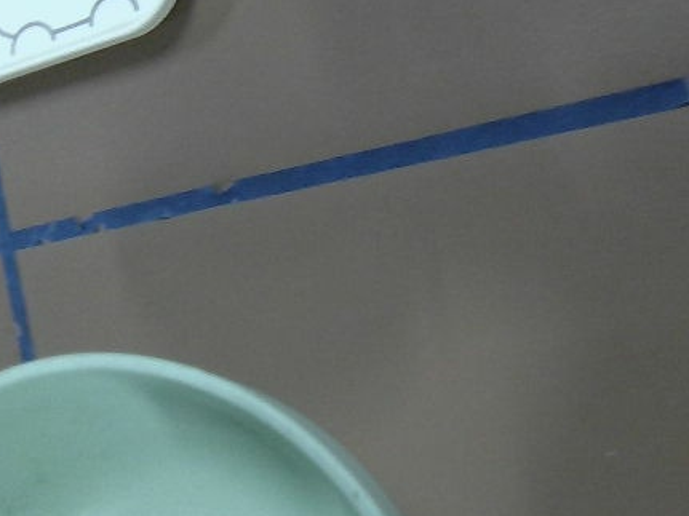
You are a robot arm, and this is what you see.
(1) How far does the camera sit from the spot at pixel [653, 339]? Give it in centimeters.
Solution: 25.9 cm or so.
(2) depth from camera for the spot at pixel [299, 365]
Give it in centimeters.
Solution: Estimated at 32.1 cm.
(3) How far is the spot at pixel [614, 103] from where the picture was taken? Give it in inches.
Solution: Maybe 10.2 in.
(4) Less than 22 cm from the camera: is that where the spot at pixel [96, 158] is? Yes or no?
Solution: No.
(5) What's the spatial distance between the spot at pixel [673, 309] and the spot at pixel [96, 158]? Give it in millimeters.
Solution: I get 263 mm.
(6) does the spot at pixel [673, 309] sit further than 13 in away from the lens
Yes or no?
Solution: No.
